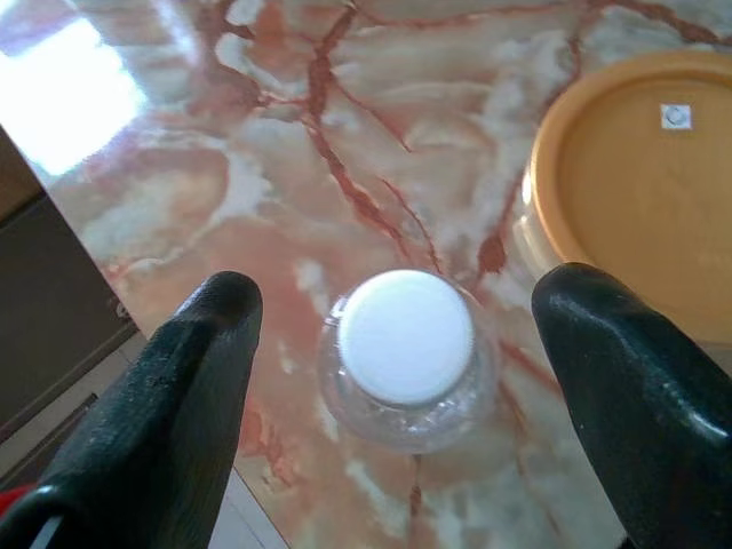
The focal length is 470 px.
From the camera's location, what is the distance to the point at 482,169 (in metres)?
0.25

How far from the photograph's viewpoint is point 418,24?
287 mm

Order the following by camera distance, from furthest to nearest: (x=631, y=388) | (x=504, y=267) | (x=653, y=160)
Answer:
(x=504, y=267) → (x=653, y=160) → (x=631, y=388)

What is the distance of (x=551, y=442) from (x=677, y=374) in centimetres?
16.2

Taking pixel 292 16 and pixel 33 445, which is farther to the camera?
pixel 33 445

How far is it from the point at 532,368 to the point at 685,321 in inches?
2.78

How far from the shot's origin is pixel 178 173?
26.9 centimetres

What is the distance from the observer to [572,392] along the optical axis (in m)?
0.09

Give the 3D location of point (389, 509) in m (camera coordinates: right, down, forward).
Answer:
(0.008, 0.103, 0.203)

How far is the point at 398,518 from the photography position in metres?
0.20

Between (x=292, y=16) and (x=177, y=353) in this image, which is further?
(x=292, y=16)

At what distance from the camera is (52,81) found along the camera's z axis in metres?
0.30

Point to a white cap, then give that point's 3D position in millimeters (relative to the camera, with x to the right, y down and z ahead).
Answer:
[406, 334], at (7, 12, 96)

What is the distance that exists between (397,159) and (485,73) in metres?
0.08

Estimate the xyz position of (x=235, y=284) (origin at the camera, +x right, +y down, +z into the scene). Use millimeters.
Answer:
(-28, 2, 95)

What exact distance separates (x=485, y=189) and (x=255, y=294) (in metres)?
0.18

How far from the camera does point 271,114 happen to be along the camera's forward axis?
0.28 meters

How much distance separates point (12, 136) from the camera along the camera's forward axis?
292 millimetres
